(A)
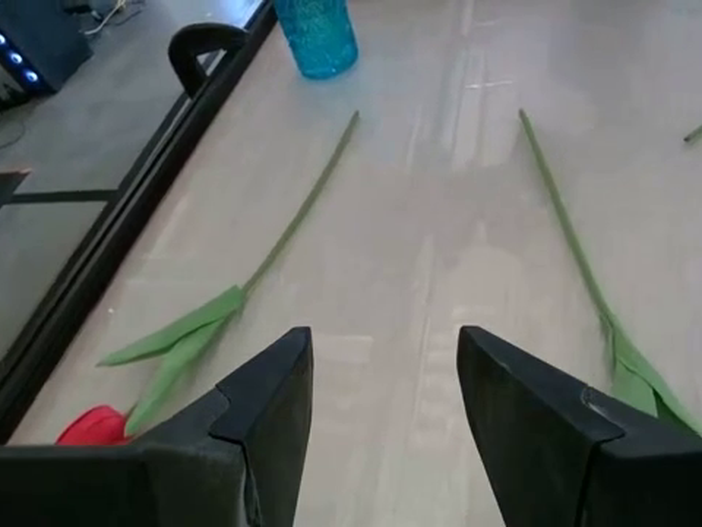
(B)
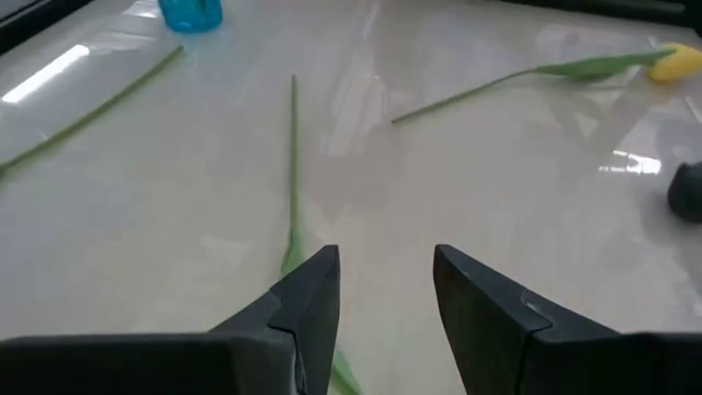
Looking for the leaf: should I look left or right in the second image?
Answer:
Right
